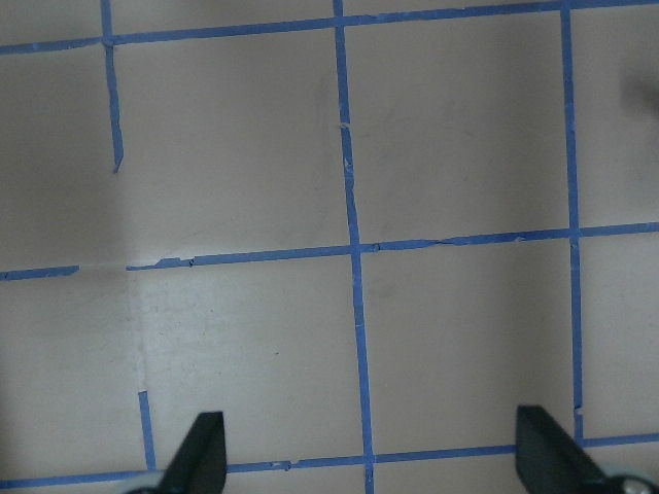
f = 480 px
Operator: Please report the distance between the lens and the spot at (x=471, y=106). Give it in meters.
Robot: 0.51 meters
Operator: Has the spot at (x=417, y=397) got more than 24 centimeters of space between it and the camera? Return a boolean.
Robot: true
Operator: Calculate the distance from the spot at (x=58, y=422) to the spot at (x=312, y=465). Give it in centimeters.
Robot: 29 centimeters
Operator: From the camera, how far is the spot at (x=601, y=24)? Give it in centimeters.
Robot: 51 centimeters
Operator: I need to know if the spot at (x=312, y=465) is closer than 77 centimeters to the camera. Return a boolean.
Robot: true
